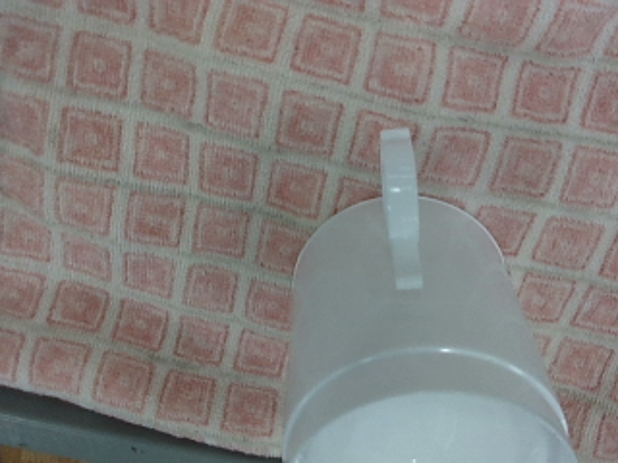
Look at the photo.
Prompt: Identify whichever of the spot at (371,382) and the spot at (85,195) lies farther from the camera.
Response: The spot at (85,195) sits farther back.

Prompt: If I drew a straight line from the spot at (582,369) to the spot at (371,382), how long would it be?
Response: Straight line: 12.0 centimeters.

Prompt: How far is the spot at (221,53) to the spot at (280,234)?
Response: Approximately 5.9 centimeters.

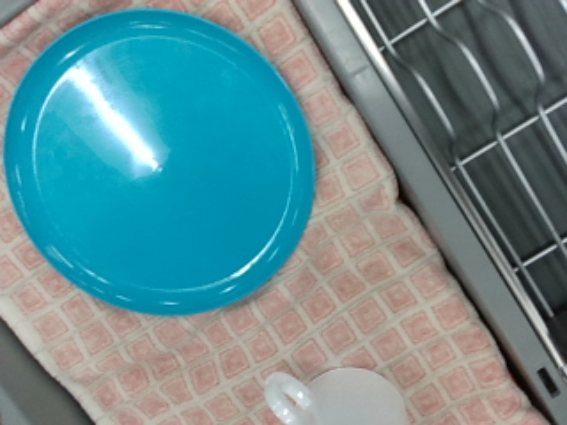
Prompt: If I drew a straight line from the spot at (75,234) to the spot at (277,243), how long would it be?
Response: Straight line: 12.1 centimeters.

Prompt: How far is the spot at (98,135) to the spot at (493,321)?
Response: Approximately 24.9 centimeters.

